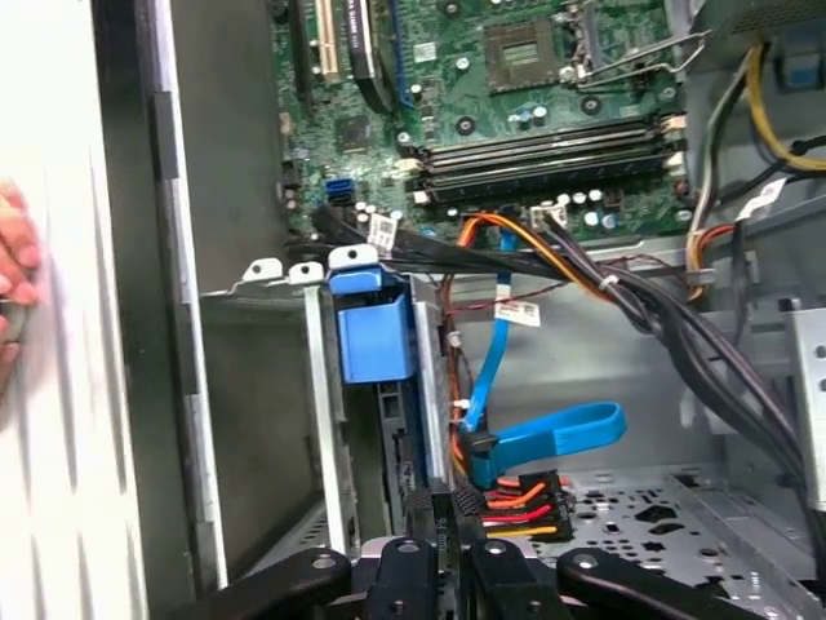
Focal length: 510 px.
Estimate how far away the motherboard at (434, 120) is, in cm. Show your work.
Actual span ≈ 24.1 cm
Endpoints: (280, 120), (683, 120)
Span in pixels = 683 − 280 = 403 px
Distance = focal length × actual span ÷ span in pixels = 510 × 24.1 ÷ 403 = 30.5 cm
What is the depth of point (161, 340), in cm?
17.4
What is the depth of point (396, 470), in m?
0.182
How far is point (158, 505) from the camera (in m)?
0.173
